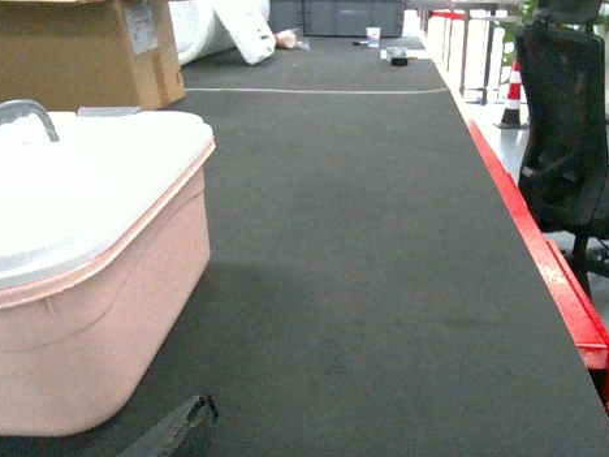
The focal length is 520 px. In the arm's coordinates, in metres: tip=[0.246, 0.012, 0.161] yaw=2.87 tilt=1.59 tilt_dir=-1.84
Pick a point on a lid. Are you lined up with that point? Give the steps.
Lid: at (55, 203)
Spot straight below the gripper: below the image
Offset right in the image ≈ -0.217 m
Offset up in the image ≈ 0.240 m
Image right, in the arm's axes = (cos(yaw), sin(yaw)) = (cos(2.87), sin(2.87)) = (-0.963, 0.268)
Image up, in the arm's axes = (-sin(yaw), cos(yaw)) = (-0.268, -0.963)
Move = offset right * image right + offset up * image up = -0.217 * (-0.963, 0.268) + 0.240 * (-0.268, -0.963) = (0.145, -0.289) m
Target = tip + move = (0.246, 0.012) + (0.145, -0.289) = (0.391, -0.277) m
Length of the move = sqrt(0.145^2 + (-0.289)^2) = 0.323 m
Lined up (within 0.02 m)? 0.323 >= 0.02, so no
